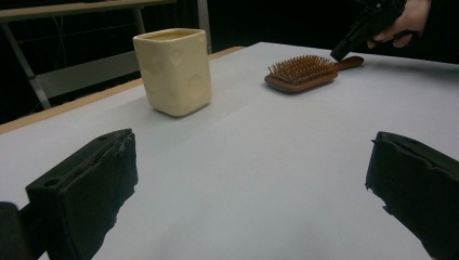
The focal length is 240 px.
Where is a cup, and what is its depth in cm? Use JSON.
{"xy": [171, 49], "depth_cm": 29.1}
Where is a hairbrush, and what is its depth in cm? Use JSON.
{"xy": [304, 72], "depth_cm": 40.8}
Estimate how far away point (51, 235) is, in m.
0.06
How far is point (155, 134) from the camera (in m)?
0.31
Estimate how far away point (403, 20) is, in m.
0.41
